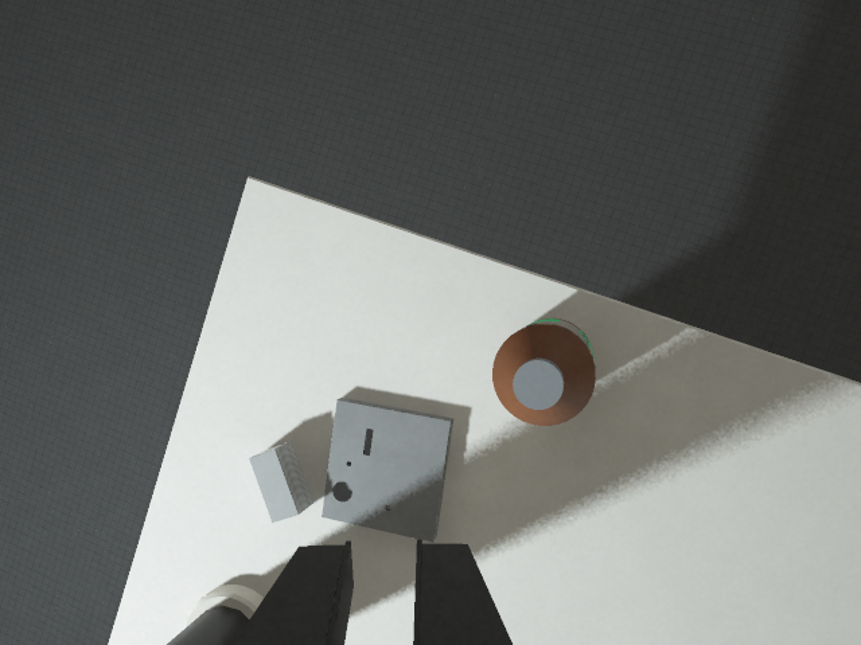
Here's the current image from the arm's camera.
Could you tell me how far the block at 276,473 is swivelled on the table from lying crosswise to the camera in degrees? 69
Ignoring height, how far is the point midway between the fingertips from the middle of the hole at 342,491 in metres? 0.21
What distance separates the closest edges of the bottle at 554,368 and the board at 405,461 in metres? 0.06
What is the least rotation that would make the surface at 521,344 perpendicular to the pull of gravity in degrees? 57
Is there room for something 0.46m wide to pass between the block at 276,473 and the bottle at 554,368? No
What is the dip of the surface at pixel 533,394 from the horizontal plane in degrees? 0
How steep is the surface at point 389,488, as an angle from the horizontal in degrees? 0
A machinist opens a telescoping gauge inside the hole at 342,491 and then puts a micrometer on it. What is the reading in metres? 0.02
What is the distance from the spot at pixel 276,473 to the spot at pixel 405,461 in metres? 0.11
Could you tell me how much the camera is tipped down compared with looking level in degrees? 77
